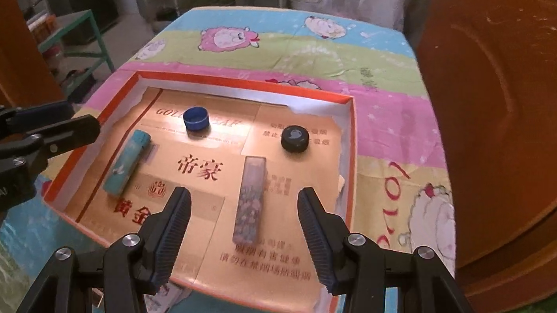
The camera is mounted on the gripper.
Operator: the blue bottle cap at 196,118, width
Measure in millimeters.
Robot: About 31 mm.
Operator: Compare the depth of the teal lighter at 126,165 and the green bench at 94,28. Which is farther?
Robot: Farther: the green bench
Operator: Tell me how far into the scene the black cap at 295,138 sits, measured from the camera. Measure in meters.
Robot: Roughly 0.248 m from the viewpoint.
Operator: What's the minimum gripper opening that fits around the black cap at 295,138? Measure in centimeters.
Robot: 3.0 cm or so.
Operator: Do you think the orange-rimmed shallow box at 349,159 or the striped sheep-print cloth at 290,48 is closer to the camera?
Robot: It's the orange-rimmed shallow box.
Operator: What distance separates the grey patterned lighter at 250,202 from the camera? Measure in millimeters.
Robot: Approximately 198 mm.
